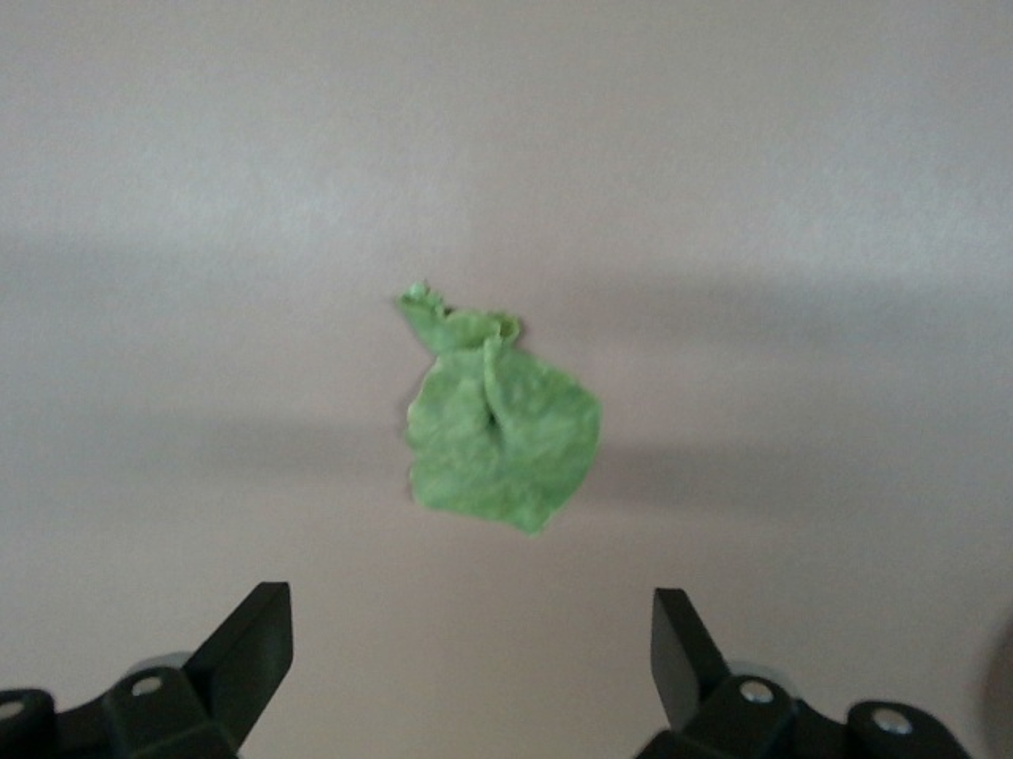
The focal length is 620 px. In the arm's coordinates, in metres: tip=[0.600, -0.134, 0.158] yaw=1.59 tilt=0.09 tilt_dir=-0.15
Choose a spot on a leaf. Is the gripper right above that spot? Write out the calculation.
Leaf: at (500, 435)
Spot straight below the gripper: (496, 452)
Offset right in the picture ≈ 0.003 m
Offset up in the picture ≈ 0.009 m
Picture right, in the arm's axes = (cos(yaw), sin(yaw)) = (cos(1.59), sin(1.59)) = (-0.019, 1.000)
Picture up, in the arm's axes = (-sin(yaw), cos(yaw)) = (-1.000, -0.019)
Move = offset right × picture right + offset up × picture up = 0.003 × (-0.019, 1.000) + 0.009 × (-1.000, -0.019) = (-0.009, 0.003) m
Goal = tip + move = (0.600, -0.134) + (-0.009, 0.003) = (0.591, -0.131) m
Length of the move = √((-0.009)² + 0.003²) = 0.009 m
Lined up (within 0.02 m)? 0.009 < 0.02, so yes
